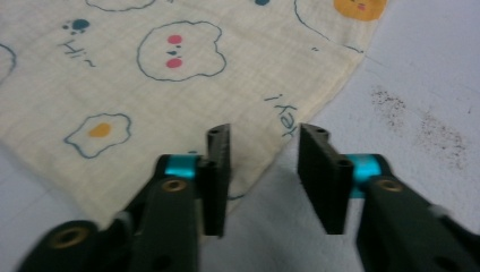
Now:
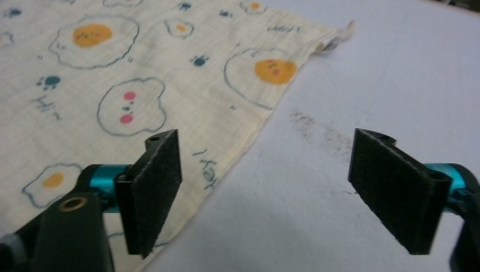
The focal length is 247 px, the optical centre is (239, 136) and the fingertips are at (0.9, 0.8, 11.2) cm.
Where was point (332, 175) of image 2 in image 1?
[433, 186]
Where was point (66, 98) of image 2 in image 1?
[98, 42]
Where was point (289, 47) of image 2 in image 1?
out of view
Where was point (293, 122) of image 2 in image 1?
[376, 105]
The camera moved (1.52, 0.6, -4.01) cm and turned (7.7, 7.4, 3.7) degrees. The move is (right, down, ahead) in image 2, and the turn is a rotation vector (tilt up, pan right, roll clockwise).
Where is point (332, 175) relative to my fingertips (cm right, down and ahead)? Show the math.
Match in image 1: (433, 186)
Lens distortion: small
Corrected for the turn = (433, 186) rotated by (-7.7, -7.4, -3.7) degrees = (395, 205)
Shift in x = 395 - 332 = 63 px
Pixels from centre = 395 - 239 = 156 px
Depth = (focal length × move right - pixels from centre × move ahead) / shift = (247 × 1.52 - 156 × (-4.01)) / 63 = (375.44 - (-625.56)) / 63 = 1001 / 63 = 15.9 cm
Right of the camera = (x - centre x) × depth / focal length = (332 - 239) × 15.9 / 247 = 6.0 cm
Down from the camera = (y - centre y) × depth / focal length = (175 - 136) × 15.9 / 247 = 2.5 cm
From the fingertips = (right, down, depth) - fingertips = (6.0, 2.5, 15.9) - (0.9, 0.8, 11.2) = (5.1, 1.7, 4.7) cm
Between the fingers? no
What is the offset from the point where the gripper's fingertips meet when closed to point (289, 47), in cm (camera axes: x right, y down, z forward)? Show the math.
Match in image 1: out of view, so can't triangulate
Estimated depth ≈ 23.3 cm
Right of the camera = (x - centre x) × depth / focal length = (289 - 239) × 23.3 / 247 = 4.7 cm
Down from the camera = (y - centre y) × depth / focal length = (47 - 136) × 23.3 / 247 = -8.4 cm
From the fingertips = (right, down, depth) - fingertips = (4.7, -8.4, 23.3) - (0.9, 0.8, 11.2) = (3.8, -9.2, 12.1) cm
Between the fingers? no
